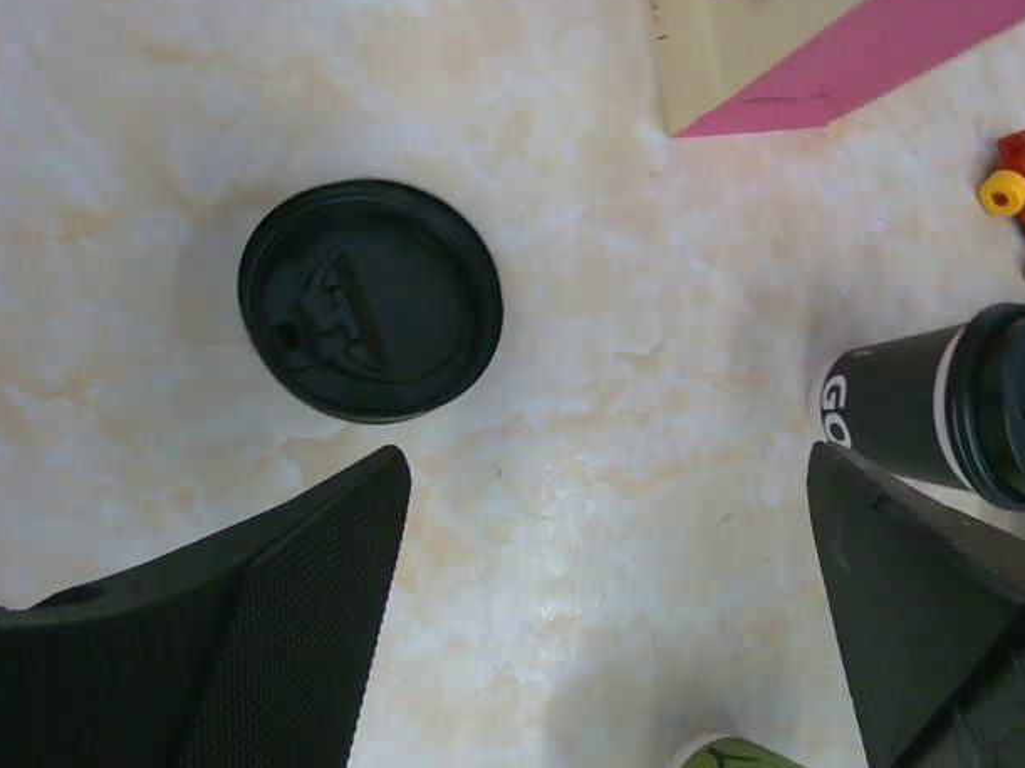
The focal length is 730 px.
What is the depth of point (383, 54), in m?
0.310
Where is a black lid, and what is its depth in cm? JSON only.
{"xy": [371, 290], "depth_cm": 27.2}
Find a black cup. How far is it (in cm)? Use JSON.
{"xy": [968, 403], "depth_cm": 29.0}
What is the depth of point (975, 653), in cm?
8.1
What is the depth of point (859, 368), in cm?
36.3
